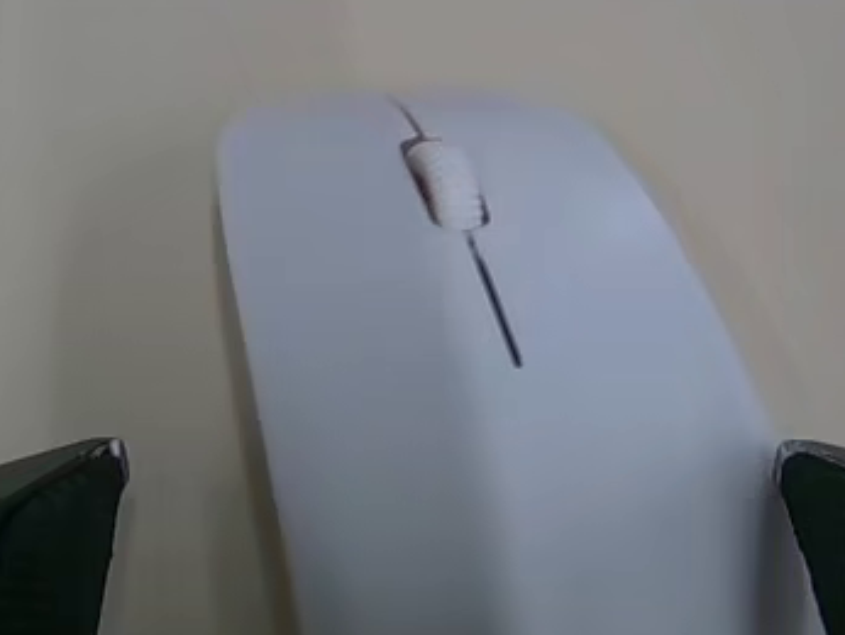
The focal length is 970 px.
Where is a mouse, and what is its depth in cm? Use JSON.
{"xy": [523, 531], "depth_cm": 8.5}
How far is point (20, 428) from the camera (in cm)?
12.3
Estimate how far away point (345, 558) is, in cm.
8.8
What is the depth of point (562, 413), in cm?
9.5
